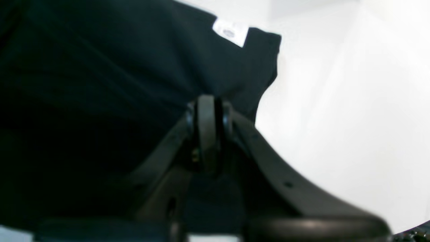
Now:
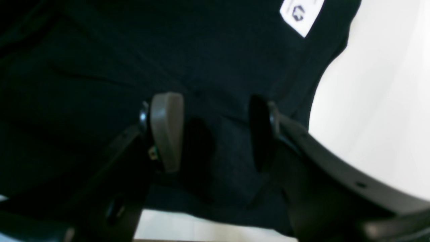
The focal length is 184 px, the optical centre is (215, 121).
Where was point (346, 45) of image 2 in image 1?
[276, 77]
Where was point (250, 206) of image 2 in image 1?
[207, 218]
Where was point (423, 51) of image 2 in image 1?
[342, 71]
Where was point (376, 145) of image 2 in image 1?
[315, 152]
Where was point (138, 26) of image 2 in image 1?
[97, 79]
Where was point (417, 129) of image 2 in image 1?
[348, 134]
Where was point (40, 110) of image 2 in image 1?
[14, 156]
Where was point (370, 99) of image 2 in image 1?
[304, 114]
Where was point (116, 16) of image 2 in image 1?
[78, 73]
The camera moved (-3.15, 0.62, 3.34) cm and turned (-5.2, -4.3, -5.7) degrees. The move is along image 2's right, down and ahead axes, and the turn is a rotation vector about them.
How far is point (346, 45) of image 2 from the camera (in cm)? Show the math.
Match in image 1: (276, 77)
Lens distortion: small
With the camera's turn undone = (276, 77) rotated by (5.2, 4.3, 5.7) degrees = (299, 65)
Shift in x = 299 - 346 = -47 px
Pixels from centre = 299 - 215 = 84 px
Depth = (focal length * move right - pixels from centre * move ahead) / shift = (184 * (-3.15) - 84 * 3.34) / (-47) = (-579.6 - 280.56) / (-47) = -860.16 / (-47) = 18.3 cm
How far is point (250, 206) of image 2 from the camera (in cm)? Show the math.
Match in image 1: (207, 218)
Lens distortion: small
With the camera's turn undone = (207, 218) rotated by (5.2, 4.3, 5.7) degrees = (212, 197)
Shift in x = 212 - 250 = -38 px
Pixels from centre = 212 - 215 = -3 px
Depth = (focal length * move right - pixels from centre * move ahead) / shift = (184 * (-3.15) - (-3) * 3.34) / (-38) = (-579.6 - (-10.02)) / (-38) = -569.58 / (-38) = 15.0 cm
